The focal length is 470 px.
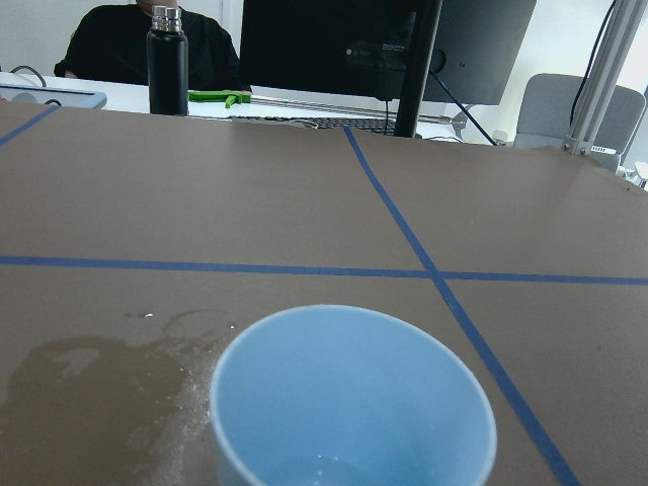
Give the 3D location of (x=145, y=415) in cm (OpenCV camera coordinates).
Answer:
(-8.1, 7.9, 21.2)

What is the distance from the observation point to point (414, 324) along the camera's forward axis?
30.0 cm

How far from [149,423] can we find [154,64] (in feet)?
2.510

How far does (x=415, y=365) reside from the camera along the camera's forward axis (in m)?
0.151

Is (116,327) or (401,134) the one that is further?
(401,134)

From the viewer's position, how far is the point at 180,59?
2.739 ft

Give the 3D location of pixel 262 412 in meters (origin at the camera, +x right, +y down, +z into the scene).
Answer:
(-0.021, 0.059, 0.161)

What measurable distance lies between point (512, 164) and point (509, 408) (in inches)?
19.36

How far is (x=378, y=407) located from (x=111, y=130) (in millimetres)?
524

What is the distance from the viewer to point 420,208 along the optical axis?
1.558ft

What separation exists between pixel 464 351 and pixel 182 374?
0.163 metres

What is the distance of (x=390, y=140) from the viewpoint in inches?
27.23

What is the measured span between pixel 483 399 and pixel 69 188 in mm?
395

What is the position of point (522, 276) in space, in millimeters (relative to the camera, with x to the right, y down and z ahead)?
(160, 29, 376)

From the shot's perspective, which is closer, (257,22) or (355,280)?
(355,280)

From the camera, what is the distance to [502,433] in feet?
0.756

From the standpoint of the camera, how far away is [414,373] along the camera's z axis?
152 mm

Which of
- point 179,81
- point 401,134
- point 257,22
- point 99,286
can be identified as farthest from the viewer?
point 179,81

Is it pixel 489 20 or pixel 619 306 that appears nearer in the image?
pixel 619 306

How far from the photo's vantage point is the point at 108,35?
1383 mm

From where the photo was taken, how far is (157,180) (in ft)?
1.473

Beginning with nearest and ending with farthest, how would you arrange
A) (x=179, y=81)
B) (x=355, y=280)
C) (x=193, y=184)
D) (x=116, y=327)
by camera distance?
(x=116, y=327)
(x=355, y=280)
(x=193, y=184)
(x=179, y=81)

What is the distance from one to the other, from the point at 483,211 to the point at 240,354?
1.326ft
